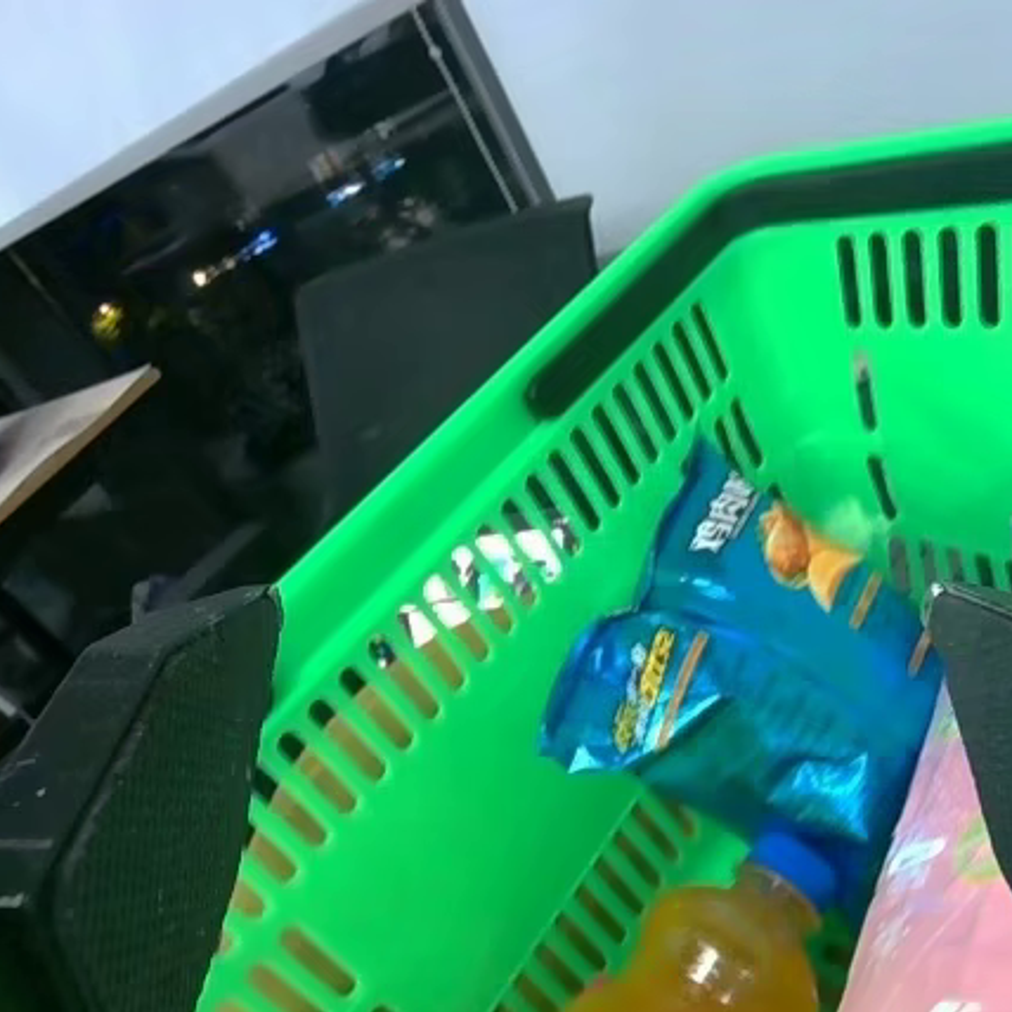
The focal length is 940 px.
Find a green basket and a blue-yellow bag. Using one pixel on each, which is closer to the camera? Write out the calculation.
Green basket: at (717, 310), depth ≈ 34.9 cm
Blue-yellow bag: at (729, 686), depth ≈ 29.3 cm
Compare the depths: 29.3 < 34.9
Answer: blue-yellow bag
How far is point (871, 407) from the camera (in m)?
0.353
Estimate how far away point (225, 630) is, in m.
0.088
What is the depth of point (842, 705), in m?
0.293
